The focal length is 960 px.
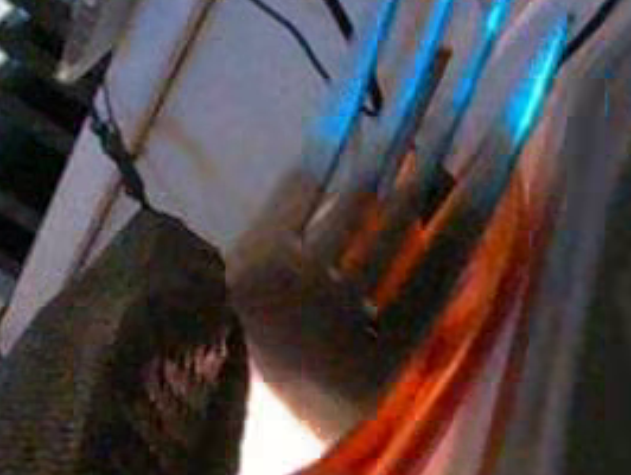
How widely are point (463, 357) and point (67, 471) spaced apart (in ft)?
1.038

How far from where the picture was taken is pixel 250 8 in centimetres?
56.6

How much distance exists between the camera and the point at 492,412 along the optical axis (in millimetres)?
342

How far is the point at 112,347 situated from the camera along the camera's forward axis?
0.244 feet

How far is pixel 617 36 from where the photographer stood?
44.8 centimetres

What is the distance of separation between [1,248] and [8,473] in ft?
2.914

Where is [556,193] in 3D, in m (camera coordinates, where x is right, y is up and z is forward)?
(0.104, 0.019, 0.404)

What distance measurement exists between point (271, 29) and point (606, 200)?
275mm

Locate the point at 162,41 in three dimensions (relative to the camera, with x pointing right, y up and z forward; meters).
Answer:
(-0.097, 0.125, 0.604)

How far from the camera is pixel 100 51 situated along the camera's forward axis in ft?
1.973

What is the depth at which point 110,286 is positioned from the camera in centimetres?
8.2

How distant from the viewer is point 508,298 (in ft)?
1.262

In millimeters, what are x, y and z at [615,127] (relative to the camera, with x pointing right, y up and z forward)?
(127, 47, 392)

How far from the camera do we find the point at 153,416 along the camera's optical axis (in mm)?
79

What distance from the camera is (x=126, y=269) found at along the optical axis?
3.34 inches

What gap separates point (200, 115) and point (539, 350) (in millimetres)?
373
